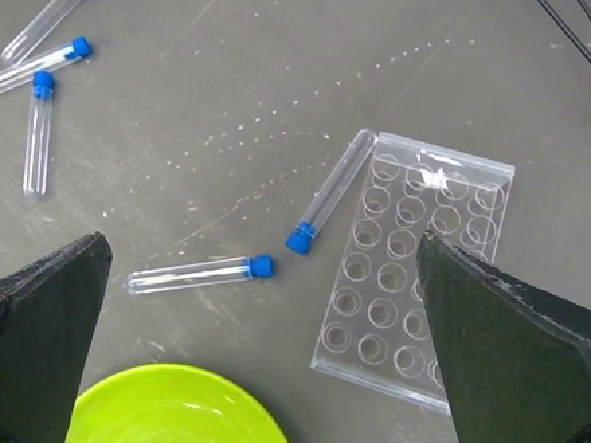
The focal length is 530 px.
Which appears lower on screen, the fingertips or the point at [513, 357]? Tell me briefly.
The point at [513, 357] is lower in the image.
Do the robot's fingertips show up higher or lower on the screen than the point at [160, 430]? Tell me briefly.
In the image, the robot's fingertips appear higher than the point at [160, 430].
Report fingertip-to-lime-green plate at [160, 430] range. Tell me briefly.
Roughly 19.4 centimetres.
